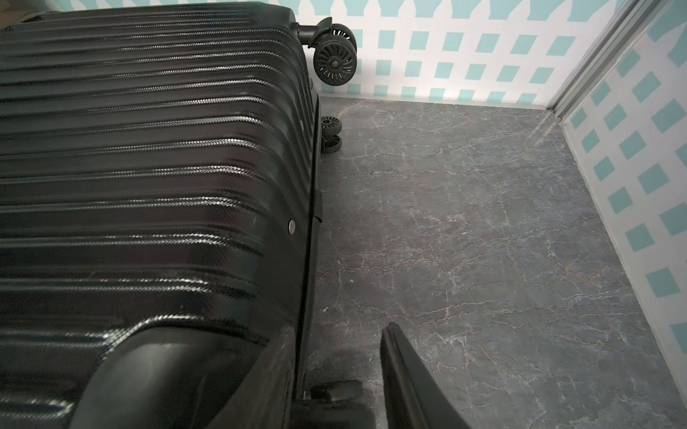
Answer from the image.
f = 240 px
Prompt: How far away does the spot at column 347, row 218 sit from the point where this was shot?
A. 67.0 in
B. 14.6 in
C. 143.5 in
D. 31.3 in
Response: B. 14.6 in

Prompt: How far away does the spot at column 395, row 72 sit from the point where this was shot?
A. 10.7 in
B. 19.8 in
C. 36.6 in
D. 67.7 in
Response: B. 19.8 in

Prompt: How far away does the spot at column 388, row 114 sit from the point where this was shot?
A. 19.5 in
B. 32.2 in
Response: A. 19.5 in

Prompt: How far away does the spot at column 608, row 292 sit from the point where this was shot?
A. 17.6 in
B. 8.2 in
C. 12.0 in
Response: C. 12.0 in

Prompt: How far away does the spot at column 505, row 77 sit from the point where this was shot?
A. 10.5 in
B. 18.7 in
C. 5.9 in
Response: B. 18.7 in

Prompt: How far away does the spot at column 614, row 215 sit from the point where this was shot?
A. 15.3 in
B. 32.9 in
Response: A. 15.3 in

